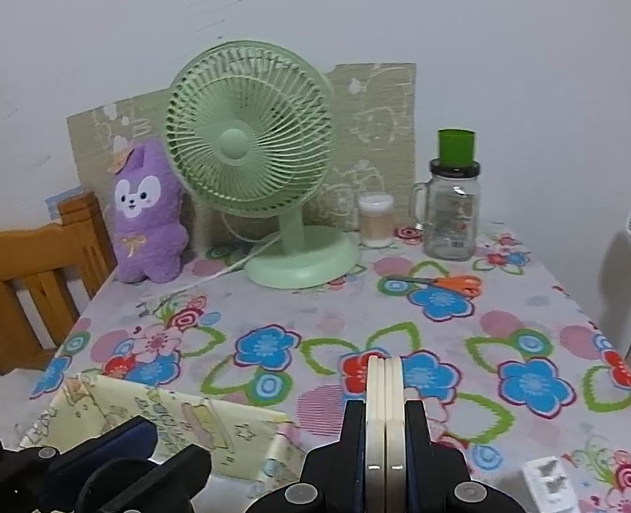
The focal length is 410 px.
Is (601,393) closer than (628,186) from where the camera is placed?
Yes

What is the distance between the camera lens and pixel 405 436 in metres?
0.091

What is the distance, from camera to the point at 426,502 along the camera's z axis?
6.8cm

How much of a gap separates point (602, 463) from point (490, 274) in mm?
317

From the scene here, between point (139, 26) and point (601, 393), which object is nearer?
point (601, 393)

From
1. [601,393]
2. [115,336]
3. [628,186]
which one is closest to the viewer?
[601,393]

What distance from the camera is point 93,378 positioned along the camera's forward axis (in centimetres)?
27.8

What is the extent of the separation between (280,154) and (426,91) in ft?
1.012

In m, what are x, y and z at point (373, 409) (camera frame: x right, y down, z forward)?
(0.014, 0.039, 0.098)

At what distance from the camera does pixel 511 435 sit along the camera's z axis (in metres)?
0.290

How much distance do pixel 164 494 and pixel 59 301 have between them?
769 millimetres

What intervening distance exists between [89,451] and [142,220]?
514 millimetres

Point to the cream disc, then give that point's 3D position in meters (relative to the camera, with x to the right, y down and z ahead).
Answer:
(393, 427), at (0.018, 0.041, 0.092)

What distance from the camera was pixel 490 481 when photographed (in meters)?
0.256

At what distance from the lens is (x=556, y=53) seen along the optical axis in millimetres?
544

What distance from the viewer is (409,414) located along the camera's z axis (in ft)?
0.327

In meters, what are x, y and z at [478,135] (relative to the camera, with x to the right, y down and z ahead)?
(0.264, -0.211, 0.625)

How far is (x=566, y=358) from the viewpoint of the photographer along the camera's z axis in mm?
360
